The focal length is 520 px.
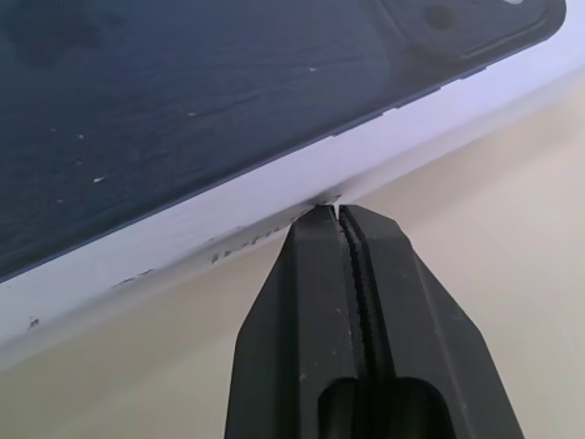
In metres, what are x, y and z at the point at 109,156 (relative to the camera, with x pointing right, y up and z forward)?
(-0.030, 0.011, 0.085)

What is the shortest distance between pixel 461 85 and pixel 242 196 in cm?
4.8

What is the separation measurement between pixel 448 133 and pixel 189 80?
0.05 metres

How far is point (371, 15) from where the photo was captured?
9.8cm

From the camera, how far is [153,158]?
0.281 feet

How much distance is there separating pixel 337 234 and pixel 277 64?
0.03m

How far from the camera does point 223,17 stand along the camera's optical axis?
0.09 m

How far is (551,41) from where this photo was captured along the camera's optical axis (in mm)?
103

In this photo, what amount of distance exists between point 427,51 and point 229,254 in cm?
5.4

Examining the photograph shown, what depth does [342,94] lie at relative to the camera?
0.306 ft

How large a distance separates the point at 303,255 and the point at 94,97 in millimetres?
46

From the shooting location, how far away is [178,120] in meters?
0.09

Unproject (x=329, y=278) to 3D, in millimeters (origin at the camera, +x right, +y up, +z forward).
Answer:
(5, -8, 72)

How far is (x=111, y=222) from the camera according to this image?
0.270ft

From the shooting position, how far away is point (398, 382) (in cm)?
6.0

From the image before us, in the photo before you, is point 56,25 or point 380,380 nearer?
point 380,380

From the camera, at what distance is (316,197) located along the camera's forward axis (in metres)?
0.09

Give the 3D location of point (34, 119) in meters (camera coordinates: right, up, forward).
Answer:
(-0.043, 0.017, 0.085)

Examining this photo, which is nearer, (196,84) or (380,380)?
(380,380)

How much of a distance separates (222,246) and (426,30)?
0.06 meters
